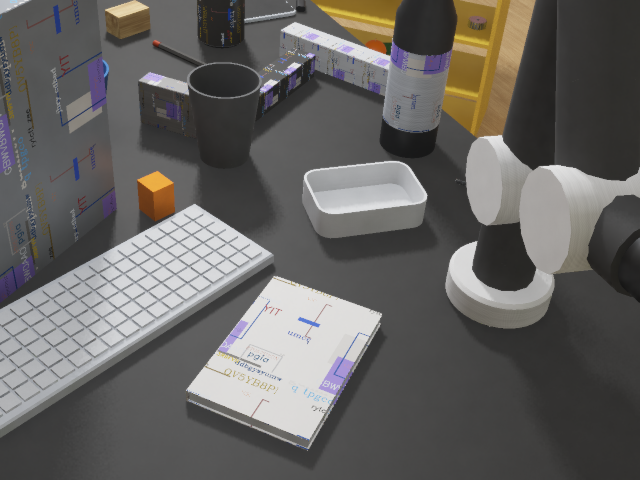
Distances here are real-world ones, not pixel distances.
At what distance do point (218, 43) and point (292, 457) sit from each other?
0.78 meters

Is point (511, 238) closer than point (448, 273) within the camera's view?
Yes

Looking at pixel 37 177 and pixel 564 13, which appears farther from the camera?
pixel 37 177

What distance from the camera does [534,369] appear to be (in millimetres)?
876

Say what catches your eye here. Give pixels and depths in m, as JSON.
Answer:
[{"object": "tray", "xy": [363, 194], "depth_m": 1.085}]

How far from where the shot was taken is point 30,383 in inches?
31.30

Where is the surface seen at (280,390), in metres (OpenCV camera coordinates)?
(-0.037, 0.140, 0.812)

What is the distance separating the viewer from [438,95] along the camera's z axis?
1.11 m

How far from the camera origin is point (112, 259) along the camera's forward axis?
93.6 cm

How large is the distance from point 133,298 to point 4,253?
5.31 inches

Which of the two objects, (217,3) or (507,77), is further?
(507,77)

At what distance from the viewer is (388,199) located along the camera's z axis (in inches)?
42.53

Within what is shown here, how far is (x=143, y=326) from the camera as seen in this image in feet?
2.83

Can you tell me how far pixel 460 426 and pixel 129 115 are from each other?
25.50 inches

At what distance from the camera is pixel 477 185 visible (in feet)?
2.84

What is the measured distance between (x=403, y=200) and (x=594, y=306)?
0.863 feet

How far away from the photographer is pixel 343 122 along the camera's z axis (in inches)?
48.08

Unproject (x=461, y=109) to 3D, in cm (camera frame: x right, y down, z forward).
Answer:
(45.1, -41.6, 278.2)
